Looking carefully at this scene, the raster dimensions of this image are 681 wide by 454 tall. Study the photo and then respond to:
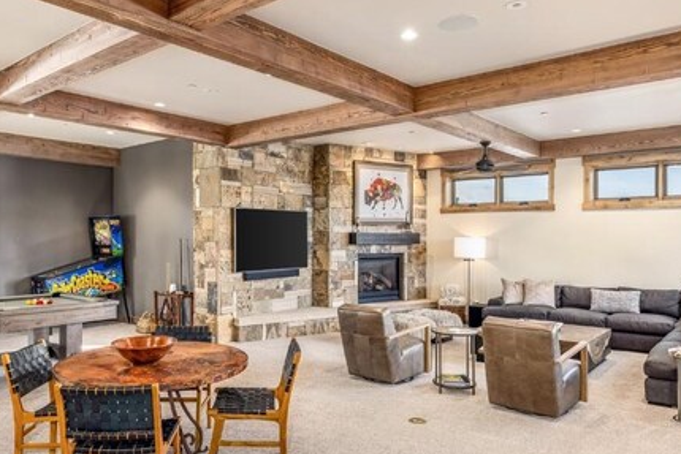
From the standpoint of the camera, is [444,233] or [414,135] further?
[444,233]

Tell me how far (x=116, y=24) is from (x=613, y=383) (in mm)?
5453

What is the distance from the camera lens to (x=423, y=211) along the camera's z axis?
10.1 metres

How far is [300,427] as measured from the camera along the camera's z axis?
404cm

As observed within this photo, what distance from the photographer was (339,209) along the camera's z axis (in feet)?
28.3

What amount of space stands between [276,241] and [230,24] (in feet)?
15.5

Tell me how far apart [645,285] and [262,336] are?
554 centimetres

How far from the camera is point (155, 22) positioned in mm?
3089

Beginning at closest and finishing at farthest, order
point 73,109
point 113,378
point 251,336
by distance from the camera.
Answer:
point 113,378, point 73,109, point 251,336

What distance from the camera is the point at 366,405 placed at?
183 inches

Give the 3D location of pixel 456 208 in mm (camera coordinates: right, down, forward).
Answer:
(2064, -337, 9877)

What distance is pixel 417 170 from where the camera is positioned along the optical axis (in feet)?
32.7

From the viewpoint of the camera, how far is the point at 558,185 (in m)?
8.86

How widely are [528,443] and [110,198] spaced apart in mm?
7752

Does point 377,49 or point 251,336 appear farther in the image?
point 251,336

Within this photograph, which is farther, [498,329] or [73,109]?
[73,109]

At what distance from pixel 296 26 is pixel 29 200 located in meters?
6.38

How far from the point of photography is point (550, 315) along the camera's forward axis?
25.8 ft

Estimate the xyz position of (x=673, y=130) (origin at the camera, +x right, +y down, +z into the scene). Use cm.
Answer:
(440, -128, 755)

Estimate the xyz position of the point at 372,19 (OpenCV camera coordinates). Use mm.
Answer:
(212, -1409, 3709)

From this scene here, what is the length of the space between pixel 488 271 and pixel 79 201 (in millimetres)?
7066

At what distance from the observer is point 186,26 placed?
3180mm

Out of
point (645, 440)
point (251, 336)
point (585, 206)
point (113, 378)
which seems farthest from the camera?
point (585, 206)
